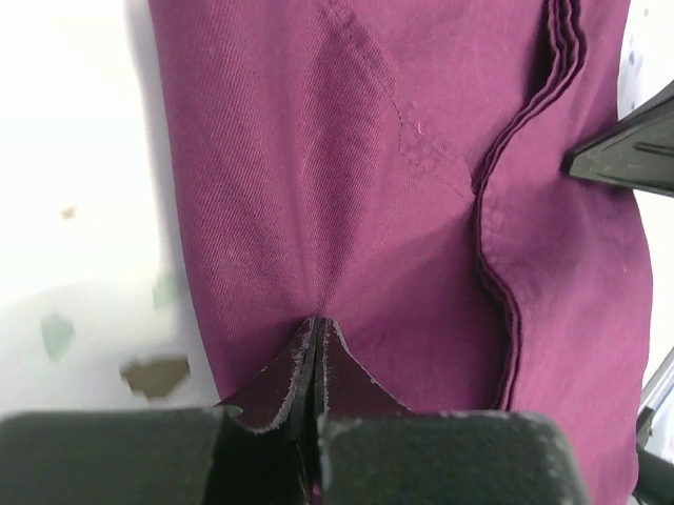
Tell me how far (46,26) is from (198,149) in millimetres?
38

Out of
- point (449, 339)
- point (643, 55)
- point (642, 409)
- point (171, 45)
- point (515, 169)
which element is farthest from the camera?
point (642, 409)

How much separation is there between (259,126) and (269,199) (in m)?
0.021

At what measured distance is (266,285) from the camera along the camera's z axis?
128mm

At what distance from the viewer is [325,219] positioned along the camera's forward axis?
143mm

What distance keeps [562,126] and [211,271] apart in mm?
215

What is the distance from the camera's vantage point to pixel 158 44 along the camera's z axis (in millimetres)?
98

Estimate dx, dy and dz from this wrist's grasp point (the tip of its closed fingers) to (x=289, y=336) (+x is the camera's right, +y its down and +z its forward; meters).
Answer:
(-0.010, 0.002, -0.011)

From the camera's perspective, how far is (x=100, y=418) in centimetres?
3.3

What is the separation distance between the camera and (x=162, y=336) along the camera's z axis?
11.6cm

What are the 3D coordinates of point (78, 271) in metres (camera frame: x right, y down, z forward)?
(-0.065, 0.004, 0.099)

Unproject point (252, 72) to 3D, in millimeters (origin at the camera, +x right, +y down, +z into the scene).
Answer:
(-25, -50, 111)

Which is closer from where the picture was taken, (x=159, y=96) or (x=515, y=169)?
(x=159, y=96)

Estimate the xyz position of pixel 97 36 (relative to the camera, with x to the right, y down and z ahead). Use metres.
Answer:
(-0.055, -0.049, 0.090)

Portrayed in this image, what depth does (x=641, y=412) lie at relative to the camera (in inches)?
23.49

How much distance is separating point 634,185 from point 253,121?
0.755 feet

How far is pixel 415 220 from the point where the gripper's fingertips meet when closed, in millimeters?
62

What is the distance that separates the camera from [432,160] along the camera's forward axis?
0.176 meters

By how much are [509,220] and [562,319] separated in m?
0.056

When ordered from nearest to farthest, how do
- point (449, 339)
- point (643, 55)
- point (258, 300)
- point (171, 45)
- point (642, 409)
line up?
point (171, 45)
point (258, 300)
point (449, 339)
point (643, 55)
point (642, 409)

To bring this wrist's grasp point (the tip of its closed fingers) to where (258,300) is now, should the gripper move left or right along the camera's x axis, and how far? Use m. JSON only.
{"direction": "left", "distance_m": 0.018}

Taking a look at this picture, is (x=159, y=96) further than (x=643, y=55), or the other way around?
(x=643, y=55)

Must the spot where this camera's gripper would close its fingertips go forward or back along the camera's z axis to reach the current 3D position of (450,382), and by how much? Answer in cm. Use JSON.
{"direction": "forward", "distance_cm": 3.4}

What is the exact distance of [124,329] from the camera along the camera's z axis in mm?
109

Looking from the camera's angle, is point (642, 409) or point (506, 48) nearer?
point (506, 48)

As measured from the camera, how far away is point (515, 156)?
0.212 metres

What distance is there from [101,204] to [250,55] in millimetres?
54
